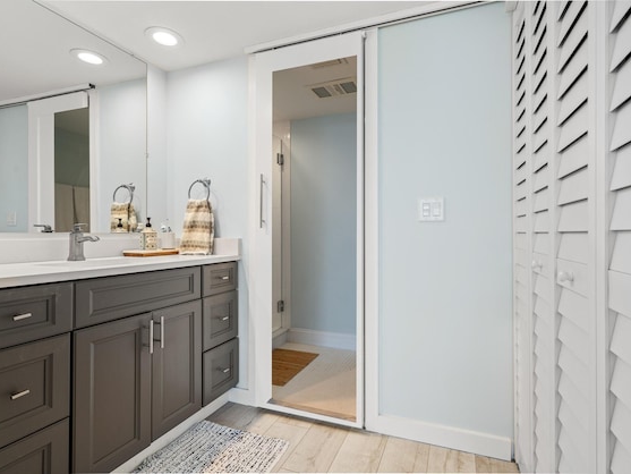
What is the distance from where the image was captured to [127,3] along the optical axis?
166cm

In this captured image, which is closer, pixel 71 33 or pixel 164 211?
pixel 71 33

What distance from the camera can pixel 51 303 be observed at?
1162mm

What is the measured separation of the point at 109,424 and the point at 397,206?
1.57 meters

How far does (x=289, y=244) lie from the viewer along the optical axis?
325cm

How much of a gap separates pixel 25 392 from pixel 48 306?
0.27 meters

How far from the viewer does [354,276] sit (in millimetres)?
3022

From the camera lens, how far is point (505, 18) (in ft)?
4.86

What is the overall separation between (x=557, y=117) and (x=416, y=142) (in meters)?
0.89

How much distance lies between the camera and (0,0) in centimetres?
153

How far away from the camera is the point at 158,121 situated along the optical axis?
2.29 metres

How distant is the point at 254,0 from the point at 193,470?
2.19 m

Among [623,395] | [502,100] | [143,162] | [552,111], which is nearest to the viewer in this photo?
[623,395]

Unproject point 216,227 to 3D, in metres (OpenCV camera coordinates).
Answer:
(-0.64, -0.06, 2.20)

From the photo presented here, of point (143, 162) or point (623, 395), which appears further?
point (143, 162)

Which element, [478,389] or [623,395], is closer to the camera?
[623,395]

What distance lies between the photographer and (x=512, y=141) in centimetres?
147

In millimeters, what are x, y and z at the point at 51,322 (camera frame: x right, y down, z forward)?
(-884, 288, 1160)

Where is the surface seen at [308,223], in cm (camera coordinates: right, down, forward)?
(-6, -12, 317)

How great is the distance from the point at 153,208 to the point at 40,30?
3.38 feet

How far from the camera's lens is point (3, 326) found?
41.1 inches

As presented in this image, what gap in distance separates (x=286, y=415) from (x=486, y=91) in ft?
6.73

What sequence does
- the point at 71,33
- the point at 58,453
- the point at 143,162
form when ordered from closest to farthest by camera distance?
1. the point at 58,453
2. the point at 71,33
3. the point at 143,162
